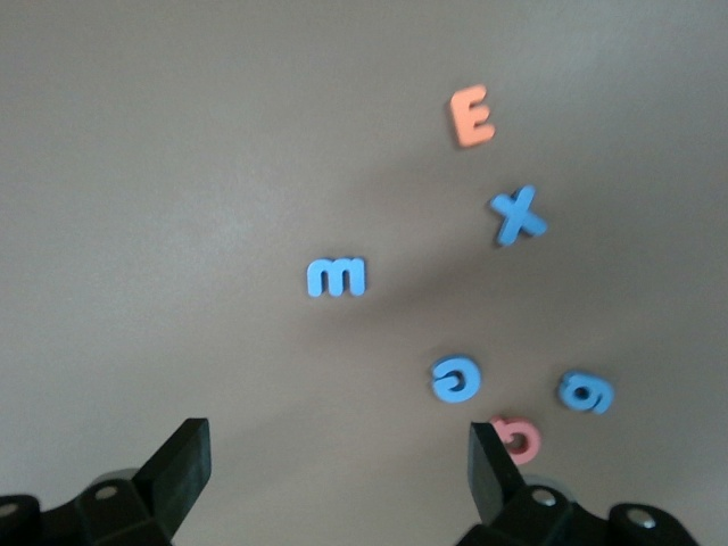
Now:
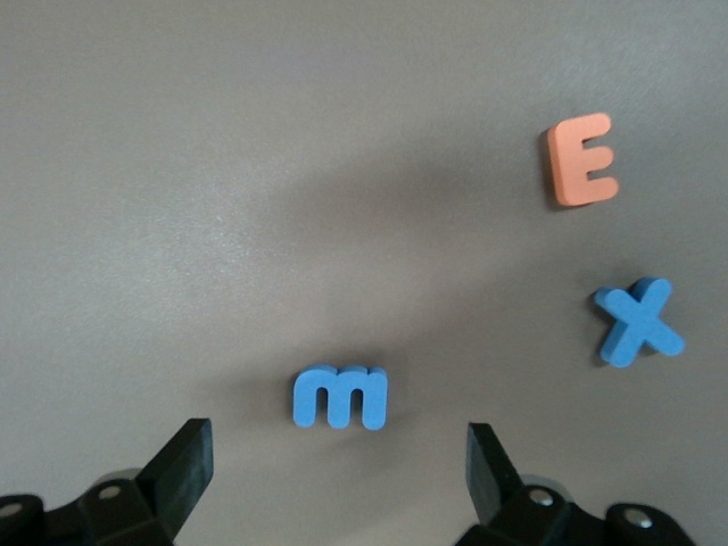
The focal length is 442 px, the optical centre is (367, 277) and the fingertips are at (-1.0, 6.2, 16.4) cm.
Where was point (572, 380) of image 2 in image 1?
[481, 258]
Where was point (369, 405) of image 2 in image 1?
[354, 281]
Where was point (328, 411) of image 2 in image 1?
[329, 286]
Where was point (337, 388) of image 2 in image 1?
[333, 270]
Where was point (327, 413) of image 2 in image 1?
[328, 288]
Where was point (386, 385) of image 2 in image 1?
[363, 267]
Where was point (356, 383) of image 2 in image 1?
[345, 267]
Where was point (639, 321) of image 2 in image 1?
[517, 214]
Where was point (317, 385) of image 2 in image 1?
[321, 269]
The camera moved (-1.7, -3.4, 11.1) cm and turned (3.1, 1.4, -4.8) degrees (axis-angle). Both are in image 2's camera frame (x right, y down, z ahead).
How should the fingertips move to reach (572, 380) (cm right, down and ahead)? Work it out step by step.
In image 1: (481, 258)
Lens distortion: small
With the camera's turn undone = (481, 258) rotated by (-3.1, -1.4, 4.8) degrees = (470, 291)
Parallax in x = 470 - 572 = -102 px
Pixels from centre = 470 - 367 = 103 px
Depth = (focal length × move right - pixels from centre × move ahead) / parallax = (442 × (-1.7) - 103 × 11.1) / (-102) = (-751.4 - 1143.3) / (-102) = -1894.7 / (-102) = 18.6 cm
Right of the camera = (x - centre x) × depth / focal length = (572 - 367) × 18.6 / 442 = 8.6 cm
Down from the camera = (y - centre y) × depth / focal length = (380 - 277) × 18.6 / 442 = 4.3 cm
Offset = (right, down, depth) - fingertips = (8.6, 4.3, 18.6) - (-1.0, 6.2, 16.4) = (9.6, -1.9, 2.2) cm
Between the fingers? no
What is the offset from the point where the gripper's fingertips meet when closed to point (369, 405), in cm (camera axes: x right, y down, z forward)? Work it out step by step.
In image 1: (354, 281)
Lens distortion: small
With the camera's turn undone = (354, 281) rotated by (-3.1, -1.4, 4.8) degrees = (342, 303)
Parallax in y = 303 - 405 = -102 px
Pixels from centre = 303 - 277 = 26 px
Depth = (focal length × move down - pixels from centre × move ahead) / parallax = (442 × (-3.4) - 26 × 11.1) / (-102) = (-1502.8 - 288.6) / (-102) = -1791.4 / (-102) = 17.6 cm
Right of the camera = (x - centre x) × depth / focal length = (369 - 367) × 17.6 / 442 = 0.1 cm
Down from the camera = (y - centre y) × depth / focal length = (405 - 277) × 17.6 / 442 = 5.1 cm
Offset = (right, down, depth) - fingertips = (0.1, 5.1, 17.6) - (-1.0, 6.2, 16.4) = (1.1, -1.1, 1.2) cm
Between the fingers? maybe
